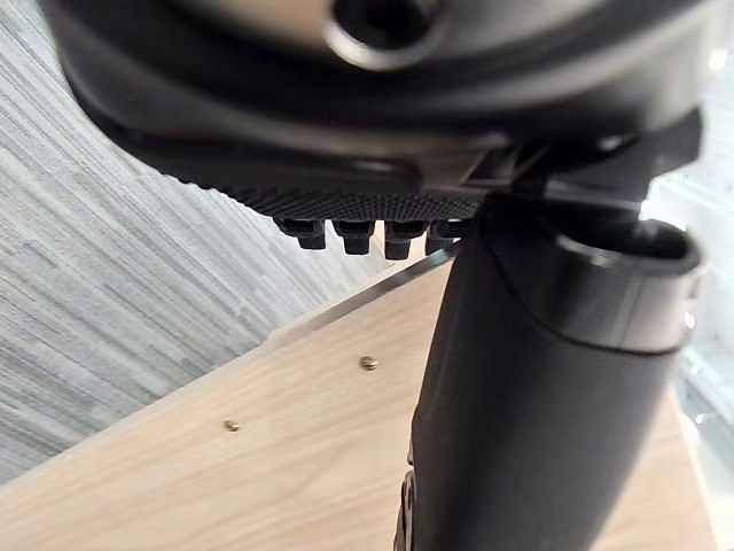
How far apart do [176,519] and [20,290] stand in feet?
2.263

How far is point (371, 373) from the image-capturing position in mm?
168

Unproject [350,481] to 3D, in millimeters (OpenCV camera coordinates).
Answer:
(-17, 106, 194)

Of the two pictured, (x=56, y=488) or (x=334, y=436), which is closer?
(x=334, y=436)

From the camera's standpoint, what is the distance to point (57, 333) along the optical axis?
65.2cm

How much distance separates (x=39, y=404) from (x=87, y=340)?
0.141 metres

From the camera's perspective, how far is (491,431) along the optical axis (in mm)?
54

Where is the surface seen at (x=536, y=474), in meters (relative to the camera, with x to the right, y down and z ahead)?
(0.023, 0.027, 0.051)

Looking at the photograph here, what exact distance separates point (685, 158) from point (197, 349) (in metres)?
0.993

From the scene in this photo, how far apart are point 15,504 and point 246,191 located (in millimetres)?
360

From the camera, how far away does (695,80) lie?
4.0cm

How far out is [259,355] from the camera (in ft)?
0.581

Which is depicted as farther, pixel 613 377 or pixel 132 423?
pixel 132 423

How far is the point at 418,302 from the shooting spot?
0.503 ft

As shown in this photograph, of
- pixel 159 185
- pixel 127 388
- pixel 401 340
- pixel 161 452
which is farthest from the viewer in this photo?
pixel 159 185

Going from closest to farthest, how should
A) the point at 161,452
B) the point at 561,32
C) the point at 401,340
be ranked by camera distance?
1. the point at 561,32
2. the point at 401,340
3. the point at 161,452

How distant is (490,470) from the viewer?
2.15 inches

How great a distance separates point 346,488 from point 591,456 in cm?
17.9

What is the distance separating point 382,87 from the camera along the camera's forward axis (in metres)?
0.042

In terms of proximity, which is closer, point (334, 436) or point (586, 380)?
point (586, 380)

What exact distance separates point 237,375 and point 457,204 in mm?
155

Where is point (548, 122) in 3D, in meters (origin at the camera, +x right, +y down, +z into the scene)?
(0.021, -0.022, 0.044)

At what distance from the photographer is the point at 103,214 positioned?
822mm
